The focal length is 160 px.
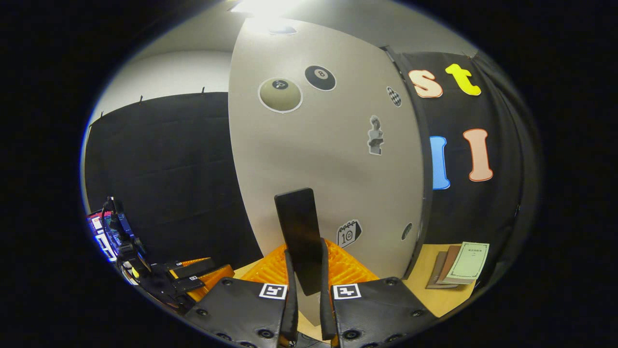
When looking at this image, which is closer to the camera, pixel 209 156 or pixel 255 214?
pixel 255 214

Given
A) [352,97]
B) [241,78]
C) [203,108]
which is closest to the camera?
[241,78]

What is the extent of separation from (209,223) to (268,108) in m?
0.669

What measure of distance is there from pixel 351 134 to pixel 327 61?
0.132 metres

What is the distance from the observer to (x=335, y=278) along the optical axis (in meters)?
0.083

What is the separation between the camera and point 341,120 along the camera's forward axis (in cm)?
17.2

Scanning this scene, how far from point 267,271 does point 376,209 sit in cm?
18.5

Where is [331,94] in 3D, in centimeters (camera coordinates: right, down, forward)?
(2.6, -11.5, 16.3)

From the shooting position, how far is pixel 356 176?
0.617 feet

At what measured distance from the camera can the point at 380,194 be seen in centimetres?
21.8

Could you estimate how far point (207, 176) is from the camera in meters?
0.558

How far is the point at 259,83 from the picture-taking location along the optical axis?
0.123m

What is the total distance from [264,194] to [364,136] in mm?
153

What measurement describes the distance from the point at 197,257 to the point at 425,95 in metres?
1.490

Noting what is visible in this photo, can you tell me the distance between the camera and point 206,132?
0.530 m

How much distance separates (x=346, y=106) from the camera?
0.577ft

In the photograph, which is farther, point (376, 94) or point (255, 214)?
point (376, 94)

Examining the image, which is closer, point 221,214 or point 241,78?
point 241,78

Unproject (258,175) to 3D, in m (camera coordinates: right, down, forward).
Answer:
(-0.045, -0.002, 0.129)

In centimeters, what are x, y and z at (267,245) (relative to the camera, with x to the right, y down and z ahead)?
(-4.0, 7.2, 12.8)

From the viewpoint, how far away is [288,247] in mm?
116

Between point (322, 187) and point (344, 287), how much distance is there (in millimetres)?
113

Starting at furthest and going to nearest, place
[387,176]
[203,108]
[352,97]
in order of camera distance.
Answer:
[203,108], [387,176], [352,97]
